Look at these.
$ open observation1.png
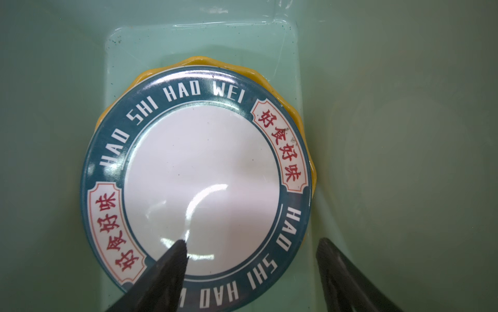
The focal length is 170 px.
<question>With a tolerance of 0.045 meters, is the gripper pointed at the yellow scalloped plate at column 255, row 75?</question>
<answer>No.</answer>
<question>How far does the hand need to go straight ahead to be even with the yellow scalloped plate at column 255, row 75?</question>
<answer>About 0.099 meters.</answer>
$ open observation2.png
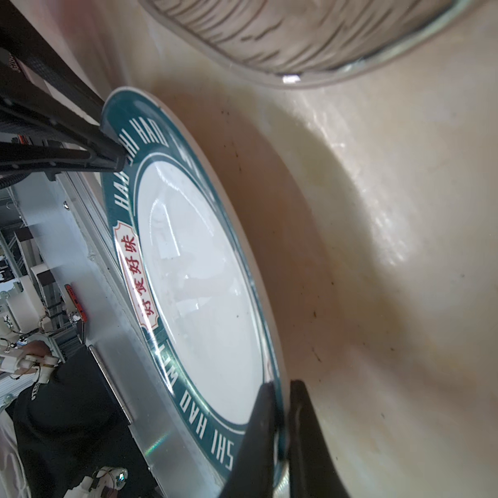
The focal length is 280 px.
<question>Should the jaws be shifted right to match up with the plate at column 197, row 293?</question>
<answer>No.</answer>
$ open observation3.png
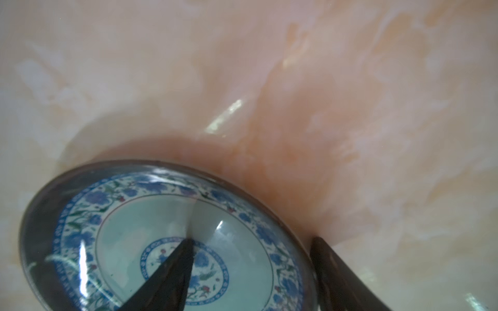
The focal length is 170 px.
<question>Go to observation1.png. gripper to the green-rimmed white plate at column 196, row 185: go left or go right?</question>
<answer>Left.</answer>
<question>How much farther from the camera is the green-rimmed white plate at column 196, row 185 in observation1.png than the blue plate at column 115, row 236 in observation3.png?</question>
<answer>0.059 meters.</answer>
